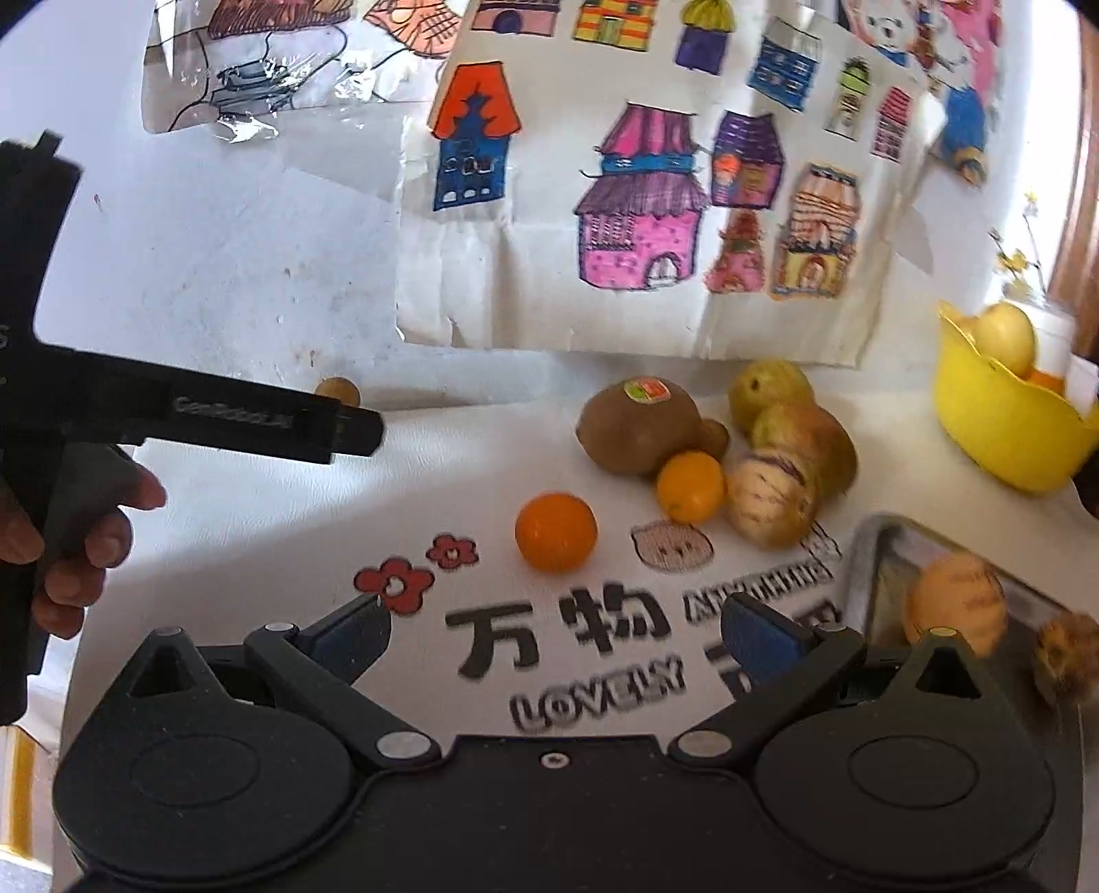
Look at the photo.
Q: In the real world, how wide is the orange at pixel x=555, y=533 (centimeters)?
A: 3 centimeters
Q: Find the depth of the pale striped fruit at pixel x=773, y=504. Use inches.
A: 8 inches
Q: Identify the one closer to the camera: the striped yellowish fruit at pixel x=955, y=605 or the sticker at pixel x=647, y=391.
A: the striped yellowish fruit
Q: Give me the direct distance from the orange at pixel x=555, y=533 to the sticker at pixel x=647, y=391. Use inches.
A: 4 inches
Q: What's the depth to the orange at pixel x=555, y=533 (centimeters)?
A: 20 centimeters
